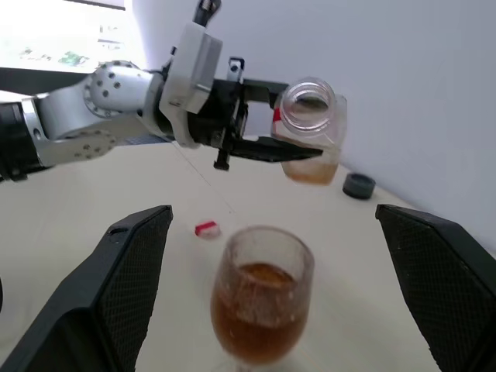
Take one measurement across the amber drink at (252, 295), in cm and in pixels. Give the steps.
Physical size: about 7.2 cm
Endpoints: (213, 290), (309, 304)
Size in the image = sqrt((309 - 213)^2 + (304 - 290)^2) = 97 px
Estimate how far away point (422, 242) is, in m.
0.078
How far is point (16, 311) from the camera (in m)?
0.322
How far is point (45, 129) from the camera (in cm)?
27.1
